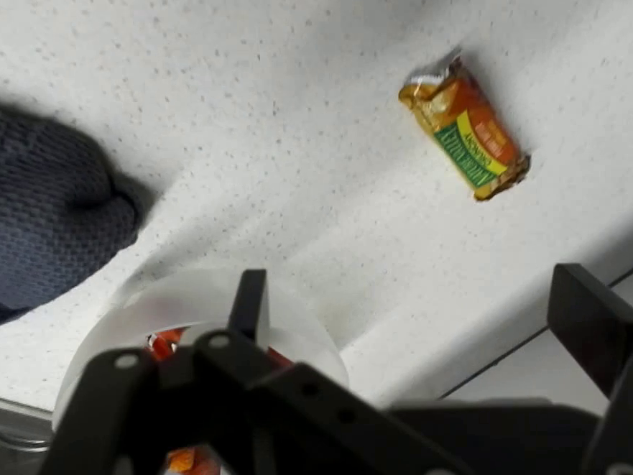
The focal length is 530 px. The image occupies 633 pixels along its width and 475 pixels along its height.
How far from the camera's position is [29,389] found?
43.0cm

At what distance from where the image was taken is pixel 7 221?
0.259 metres

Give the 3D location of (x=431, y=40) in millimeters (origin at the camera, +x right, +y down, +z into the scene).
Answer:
(65, -112, 300)

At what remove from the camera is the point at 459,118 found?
31.4cm

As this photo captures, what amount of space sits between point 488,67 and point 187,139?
0.605 ft

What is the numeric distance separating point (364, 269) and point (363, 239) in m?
0.031

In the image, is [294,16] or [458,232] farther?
[458,232]

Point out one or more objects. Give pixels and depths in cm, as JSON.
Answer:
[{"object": "small wrapped bar", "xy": [470, 136], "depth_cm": 32.2}]

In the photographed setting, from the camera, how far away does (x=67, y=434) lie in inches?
3.49

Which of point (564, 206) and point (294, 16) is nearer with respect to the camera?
point (294, 16)

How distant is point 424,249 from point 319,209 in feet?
0.323

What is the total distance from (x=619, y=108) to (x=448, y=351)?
0.255 m

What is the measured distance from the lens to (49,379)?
428mm

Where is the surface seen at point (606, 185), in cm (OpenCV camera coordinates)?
(22.0, -4.0, 40.4)

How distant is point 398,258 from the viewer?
0.411 metres

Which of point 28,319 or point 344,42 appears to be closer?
point 344,42

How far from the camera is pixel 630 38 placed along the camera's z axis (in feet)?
1.064

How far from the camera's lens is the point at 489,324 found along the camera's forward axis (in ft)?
1.603
